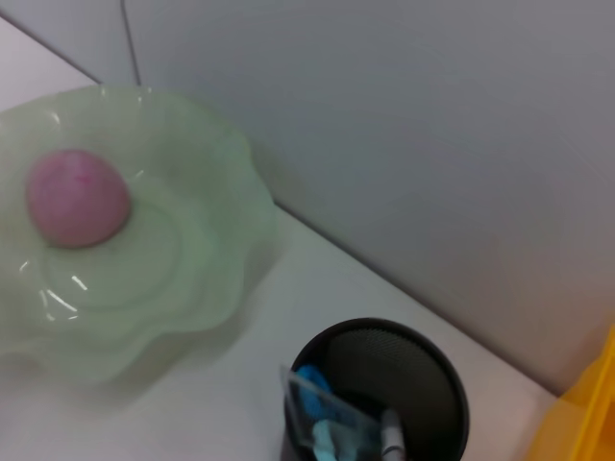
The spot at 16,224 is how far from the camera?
39.7 centimeters.
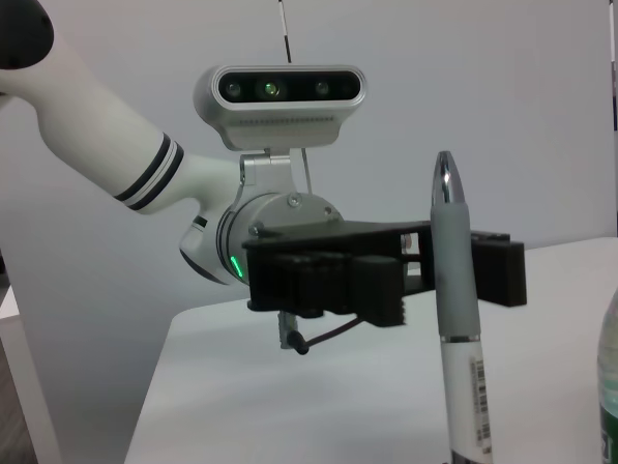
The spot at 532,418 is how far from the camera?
46.6 centimeters.
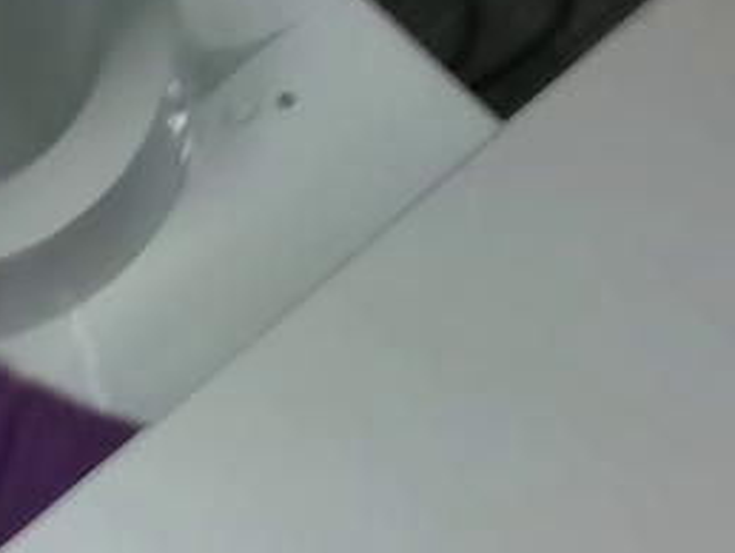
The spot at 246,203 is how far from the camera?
83.4 centimeters.
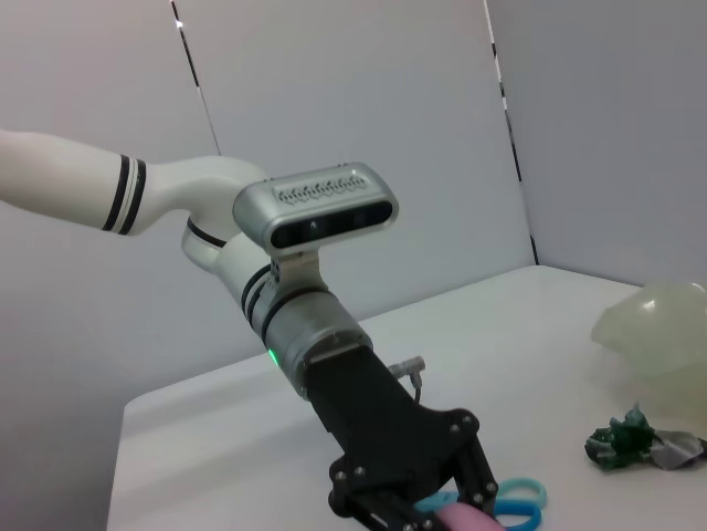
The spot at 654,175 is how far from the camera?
69.9 centimeters.
